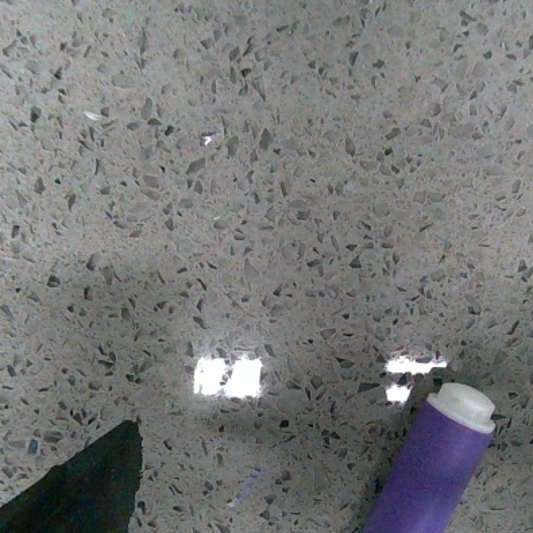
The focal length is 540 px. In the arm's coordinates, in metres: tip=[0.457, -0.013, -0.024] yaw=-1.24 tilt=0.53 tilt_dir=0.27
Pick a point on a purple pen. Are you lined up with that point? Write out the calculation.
Purple pen: pixel (450, 436)
Going straight down, the gripper lands at: (348, 427)
Error right in the image ≈ 0.019 m
Error up in the image ≈ 0.000 m
Image right, in the arm's axes = (cos(yaw), sin(yaw)) = (cos(-1.24), sin(-1.24)) = (0.325, -0.946)
Image up, in the arm's axes = (-sin(yaw), cos(yaw)) = (0.946, 0.325)
Move = error right × image right + error up × image up = 0.019 × (0.325, -0.946) + 0.000 × (0.946, 0.325) = (0.006, -0.018) m
Target = tip + move = (0.457, -0.013) + (0.006, -0.018) = (0.463, -0.031) m
Distance to move = √(0.006² + (-0.018)²) = 0.019 m
Lined up (within 0.02 m)? 0.019 < 0.02, so yes
